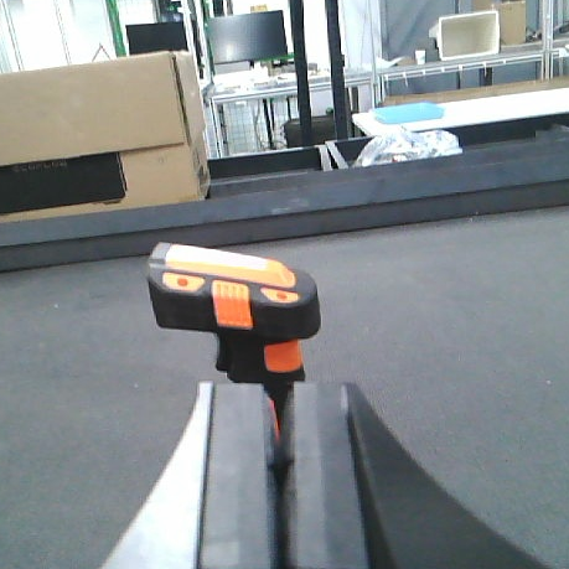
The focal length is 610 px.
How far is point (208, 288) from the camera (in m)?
0.345
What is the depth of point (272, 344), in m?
0.370
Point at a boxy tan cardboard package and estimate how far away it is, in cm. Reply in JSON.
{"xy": [34, 139], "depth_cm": 93.2}
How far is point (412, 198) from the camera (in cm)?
94.5
